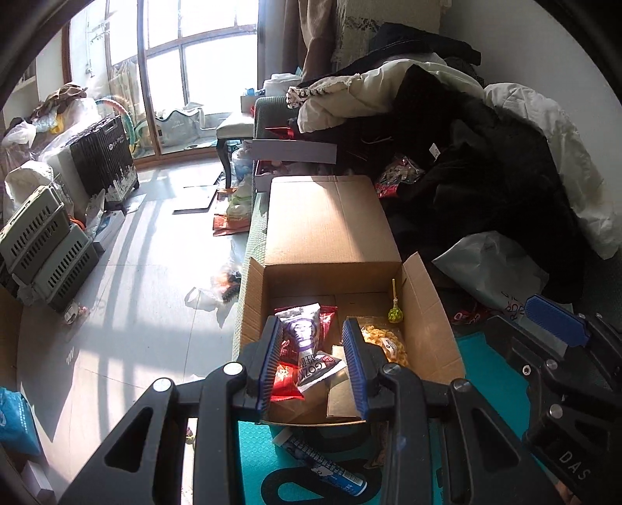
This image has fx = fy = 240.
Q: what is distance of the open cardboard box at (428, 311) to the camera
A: 30.9 centimetres
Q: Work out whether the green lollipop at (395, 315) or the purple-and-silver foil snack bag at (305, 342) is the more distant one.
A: the green lollipop
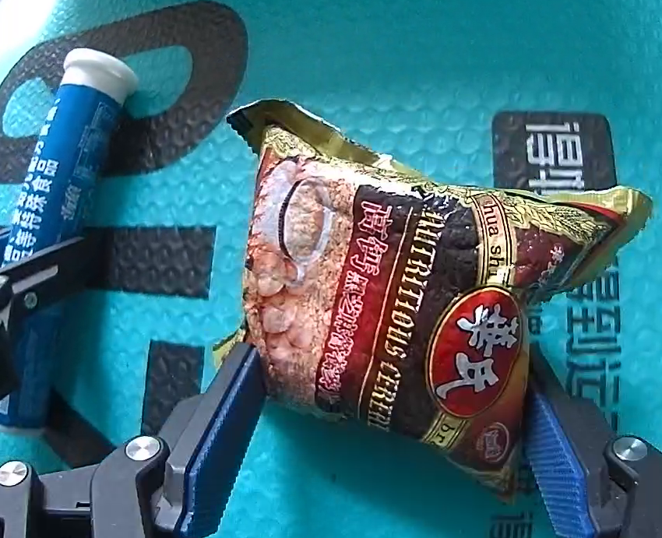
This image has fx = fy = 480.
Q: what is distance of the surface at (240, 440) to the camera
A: 9.6 centimetres
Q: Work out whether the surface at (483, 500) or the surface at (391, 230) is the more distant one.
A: the surface at (483, 500)
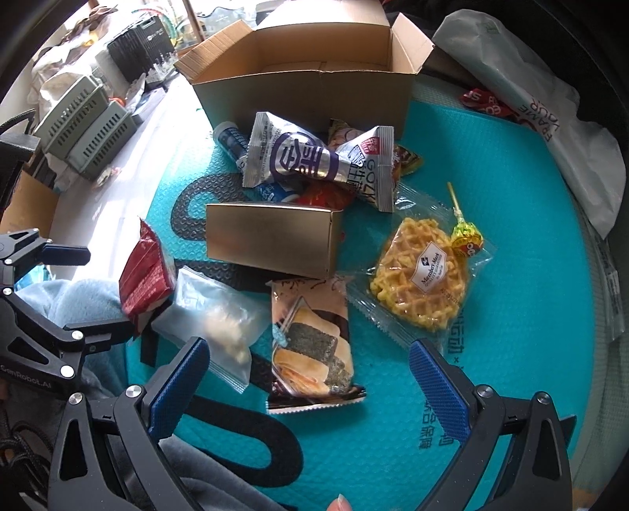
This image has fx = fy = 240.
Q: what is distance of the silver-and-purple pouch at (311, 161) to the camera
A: 15.6 centimetres
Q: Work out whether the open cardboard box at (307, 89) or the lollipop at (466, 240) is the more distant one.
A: the open cardboard box
